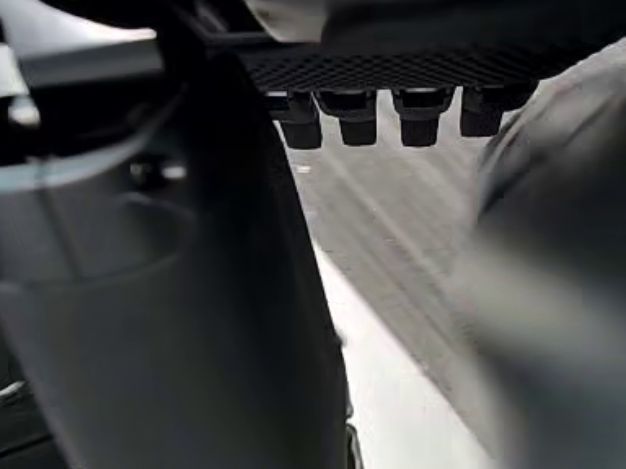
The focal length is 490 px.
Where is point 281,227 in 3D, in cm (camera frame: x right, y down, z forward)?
(-0.4, -0.1, 6.5)

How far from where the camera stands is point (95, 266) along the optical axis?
54 millimetres

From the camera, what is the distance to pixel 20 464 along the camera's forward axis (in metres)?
0.263

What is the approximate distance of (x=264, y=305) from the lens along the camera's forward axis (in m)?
0.063

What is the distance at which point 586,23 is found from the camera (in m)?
0.059

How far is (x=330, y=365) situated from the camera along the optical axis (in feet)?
0.243

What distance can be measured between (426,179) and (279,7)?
0.580 meters

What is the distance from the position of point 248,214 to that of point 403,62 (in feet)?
0.110

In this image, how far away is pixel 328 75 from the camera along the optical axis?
7.8 cm

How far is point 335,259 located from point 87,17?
2.052ft

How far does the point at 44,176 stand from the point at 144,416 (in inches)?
1.15

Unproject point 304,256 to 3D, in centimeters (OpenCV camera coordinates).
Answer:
(-0.1, 0.3, 7.1)

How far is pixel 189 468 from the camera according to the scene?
0.065 m

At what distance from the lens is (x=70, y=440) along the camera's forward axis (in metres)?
0.064

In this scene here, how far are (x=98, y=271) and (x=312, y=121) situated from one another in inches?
3.22

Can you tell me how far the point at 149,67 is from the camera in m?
0.055

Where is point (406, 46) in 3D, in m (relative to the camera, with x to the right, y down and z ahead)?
(0.013, -0.026, 0.066)
